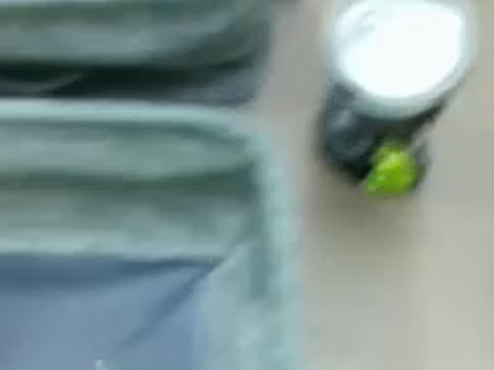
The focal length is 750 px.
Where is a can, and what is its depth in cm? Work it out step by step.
Position in the image: (399, 29)
Endpoints: (326, 51), (446, 103)
Span in the image = √((446 - 326)² + (103 - 51)²) = 131 px
Real span ≈ 4.7 cm
Depth = focal length · real span / span in the image = 750 · 4.7 / 131 = 26.9 cm
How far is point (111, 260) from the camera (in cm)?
33.3
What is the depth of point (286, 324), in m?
0.258
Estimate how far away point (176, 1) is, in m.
0.299
